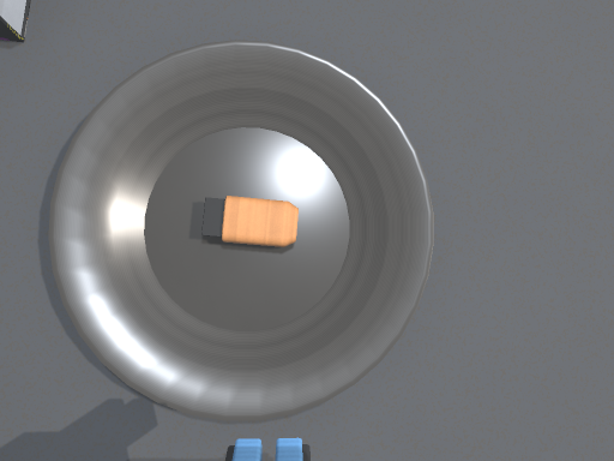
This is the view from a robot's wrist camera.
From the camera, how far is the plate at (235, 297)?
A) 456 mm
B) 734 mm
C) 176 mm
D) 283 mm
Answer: D) 283 mm
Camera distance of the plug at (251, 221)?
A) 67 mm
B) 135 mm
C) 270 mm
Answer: C) 270 mm
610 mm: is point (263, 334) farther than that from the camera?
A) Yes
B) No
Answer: B) No
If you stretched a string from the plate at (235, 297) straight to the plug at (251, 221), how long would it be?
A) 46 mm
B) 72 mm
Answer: A) 46 mm
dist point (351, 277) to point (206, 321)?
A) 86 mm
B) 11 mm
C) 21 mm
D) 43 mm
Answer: A) 86 mm
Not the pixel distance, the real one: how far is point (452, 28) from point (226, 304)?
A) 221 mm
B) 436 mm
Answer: A) 221 mm
